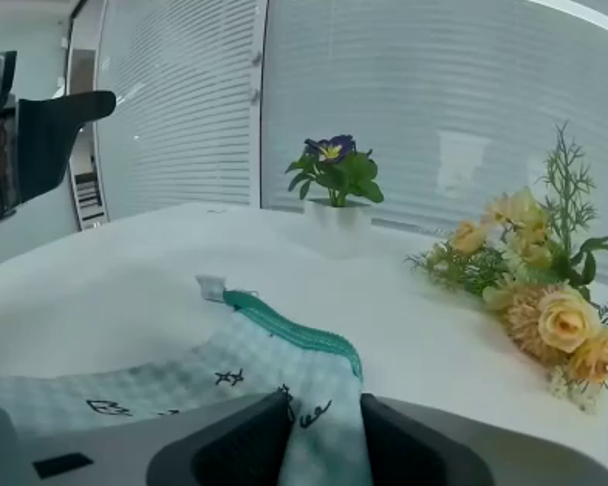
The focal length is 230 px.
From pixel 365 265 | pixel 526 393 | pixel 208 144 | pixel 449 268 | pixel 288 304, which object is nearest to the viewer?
pixel 526 393

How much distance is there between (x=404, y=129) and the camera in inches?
16.69

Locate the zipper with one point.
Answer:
(290,325)

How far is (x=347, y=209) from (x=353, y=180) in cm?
3.4

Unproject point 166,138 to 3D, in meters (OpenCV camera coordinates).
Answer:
(-0.471, -0.367, 0.733)

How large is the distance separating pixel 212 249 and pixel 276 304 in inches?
6.62

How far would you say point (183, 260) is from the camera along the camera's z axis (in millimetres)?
285

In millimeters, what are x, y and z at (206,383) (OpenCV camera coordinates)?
(-54, 73, 107)

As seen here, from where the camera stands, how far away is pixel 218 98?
1.946 feet

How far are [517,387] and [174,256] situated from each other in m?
0.386

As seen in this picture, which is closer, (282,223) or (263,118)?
(282,223)

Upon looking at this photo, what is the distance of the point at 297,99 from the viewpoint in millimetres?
506

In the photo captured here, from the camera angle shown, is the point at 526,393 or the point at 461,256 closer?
the point at 526,393

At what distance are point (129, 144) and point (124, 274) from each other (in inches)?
36.45

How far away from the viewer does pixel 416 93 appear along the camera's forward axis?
392 millimetres

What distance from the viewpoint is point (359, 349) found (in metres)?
0.148

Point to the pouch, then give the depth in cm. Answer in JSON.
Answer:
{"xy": [234, 356], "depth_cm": 12.8}

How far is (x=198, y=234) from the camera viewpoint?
0.394 m

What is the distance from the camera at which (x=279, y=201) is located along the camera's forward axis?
601 mm
